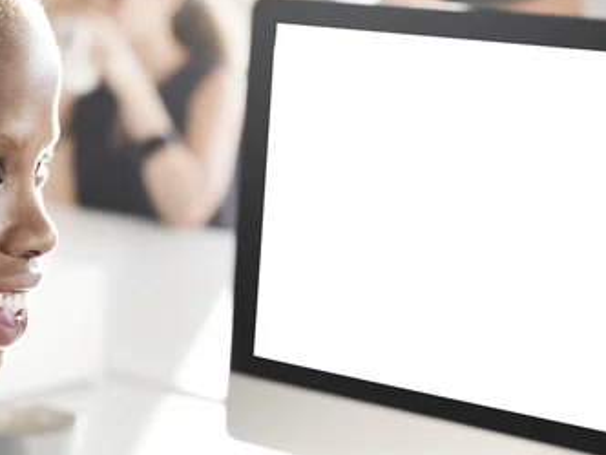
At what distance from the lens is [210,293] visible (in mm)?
1793

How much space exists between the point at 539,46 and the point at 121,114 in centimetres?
212

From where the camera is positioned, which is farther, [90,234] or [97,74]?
[97,74]

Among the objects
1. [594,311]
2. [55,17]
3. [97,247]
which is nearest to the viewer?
[594,311]

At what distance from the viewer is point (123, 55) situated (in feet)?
9.22

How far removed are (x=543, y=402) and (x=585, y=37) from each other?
24cm

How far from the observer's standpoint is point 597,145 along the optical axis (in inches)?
34.6

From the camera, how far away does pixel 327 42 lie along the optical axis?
3.17ft

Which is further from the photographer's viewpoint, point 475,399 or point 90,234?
point 90,234

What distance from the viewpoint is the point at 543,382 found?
2.97 ft

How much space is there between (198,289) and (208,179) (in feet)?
2.99

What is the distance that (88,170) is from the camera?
3152 mm

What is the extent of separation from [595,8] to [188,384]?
1.81ft

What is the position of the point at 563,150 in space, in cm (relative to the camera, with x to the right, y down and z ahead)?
(17, -5, 89)

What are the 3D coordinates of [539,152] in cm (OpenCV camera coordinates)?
(15, -5, 90)

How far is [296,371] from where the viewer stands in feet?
3.28

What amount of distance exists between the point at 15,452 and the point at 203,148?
170 centimetres

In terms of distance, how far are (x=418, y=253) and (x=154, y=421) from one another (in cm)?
46

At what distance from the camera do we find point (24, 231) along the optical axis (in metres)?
0.73

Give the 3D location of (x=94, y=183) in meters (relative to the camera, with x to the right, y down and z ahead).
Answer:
(-0.48, -0.10, 3.14)

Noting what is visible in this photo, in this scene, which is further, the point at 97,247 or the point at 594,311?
the point at 97,247

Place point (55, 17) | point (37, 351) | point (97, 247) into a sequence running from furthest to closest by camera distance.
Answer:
point (55, 17)
point (97, 247)
point (37, 351)

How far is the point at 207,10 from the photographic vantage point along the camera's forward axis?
2753 millimetres
